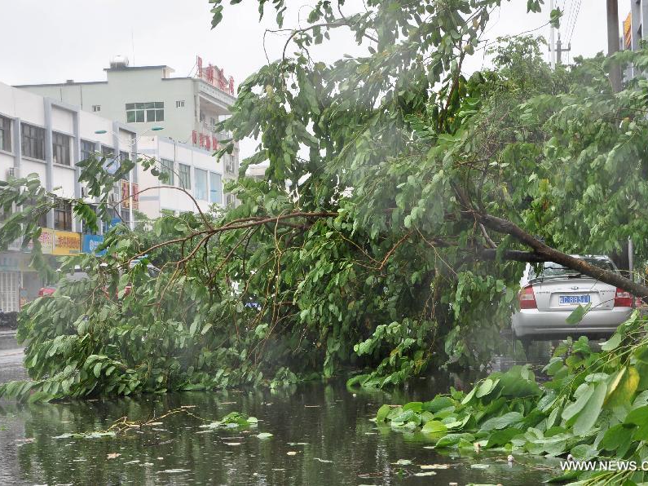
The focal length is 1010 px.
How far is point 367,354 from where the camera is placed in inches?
473

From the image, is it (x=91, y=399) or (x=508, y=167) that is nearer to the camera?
(x=508, y=167)

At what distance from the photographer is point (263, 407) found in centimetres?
957

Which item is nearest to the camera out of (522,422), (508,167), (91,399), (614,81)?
(522,422)

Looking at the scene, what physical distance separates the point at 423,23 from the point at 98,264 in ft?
14.0

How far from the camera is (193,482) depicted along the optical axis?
571cm

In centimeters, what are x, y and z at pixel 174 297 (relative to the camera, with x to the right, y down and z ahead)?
(-164, 59, 1104)

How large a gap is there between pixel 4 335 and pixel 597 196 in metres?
27.1

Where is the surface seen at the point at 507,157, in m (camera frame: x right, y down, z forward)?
(1.53, -0.71, 8.41)

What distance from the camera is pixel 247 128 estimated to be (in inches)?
424

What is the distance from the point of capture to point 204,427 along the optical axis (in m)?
8.17

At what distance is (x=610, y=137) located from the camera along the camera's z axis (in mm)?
8122

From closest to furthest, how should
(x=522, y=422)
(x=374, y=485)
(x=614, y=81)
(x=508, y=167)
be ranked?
(x=374, y=485) → (x=522, y=422) → (x=508, y=167) → (x=614, y=81)

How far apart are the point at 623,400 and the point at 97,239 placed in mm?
50423

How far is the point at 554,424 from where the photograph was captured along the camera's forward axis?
6.19m

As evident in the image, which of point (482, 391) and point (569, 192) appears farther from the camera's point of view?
point (569, 192)

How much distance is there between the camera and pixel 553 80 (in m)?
30.4

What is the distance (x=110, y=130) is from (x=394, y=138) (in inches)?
1883

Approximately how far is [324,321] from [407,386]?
115cm

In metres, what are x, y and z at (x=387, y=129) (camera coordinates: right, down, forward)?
(0.60, -1.08, 9.57)

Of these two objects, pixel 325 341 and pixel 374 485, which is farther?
pixel 325 341

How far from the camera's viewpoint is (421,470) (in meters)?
5.92

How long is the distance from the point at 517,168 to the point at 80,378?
4.95 meters
